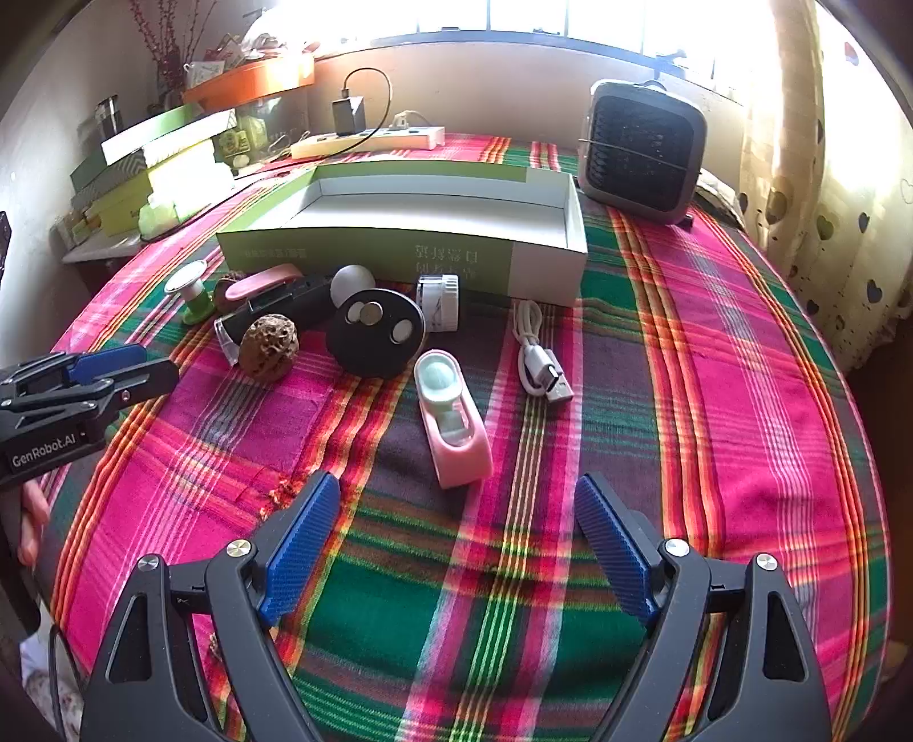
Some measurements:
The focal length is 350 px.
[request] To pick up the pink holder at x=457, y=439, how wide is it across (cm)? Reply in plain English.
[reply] Edge to edge, the pink holder at x=457, y=439 spans 1.8 centimeters.
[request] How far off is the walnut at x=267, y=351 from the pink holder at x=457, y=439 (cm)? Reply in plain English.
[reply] The distance separating the pink holder at x=457, y=439 and the walnut at x=267, y=351 is roughly 9.2 centimeters.
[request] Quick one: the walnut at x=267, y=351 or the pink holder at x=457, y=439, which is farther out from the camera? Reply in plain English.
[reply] Between the pink holder at x=457, y=439 and the walnut at x=267, y=351, the greater distance from the camera belongs to the walnut.
